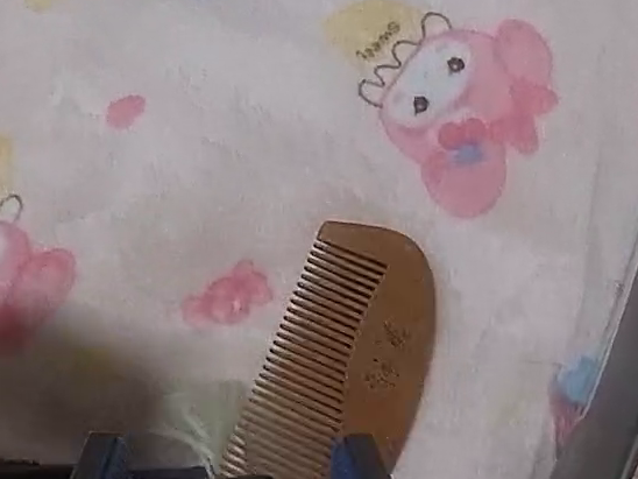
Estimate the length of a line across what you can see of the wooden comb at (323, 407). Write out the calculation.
Physical span ≈ 4.9 cm
Edges: (257, 379), (405, 442)
Span in pixels = √((405 - 257)² + (442 - 379)²) = 161 px
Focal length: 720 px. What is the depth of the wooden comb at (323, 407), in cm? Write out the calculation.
Distance = focal length × physical span / span in pixels = 720 × 4.9 / 161 = 21.9 cm
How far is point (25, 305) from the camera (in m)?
0.251
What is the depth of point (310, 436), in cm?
20.6
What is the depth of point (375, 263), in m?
0.224
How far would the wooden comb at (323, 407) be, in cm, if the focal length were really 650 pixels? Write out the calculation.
Distance = focal length × physical span / span in pixels = 650 × 4.9 / 161 = 19.8 cm
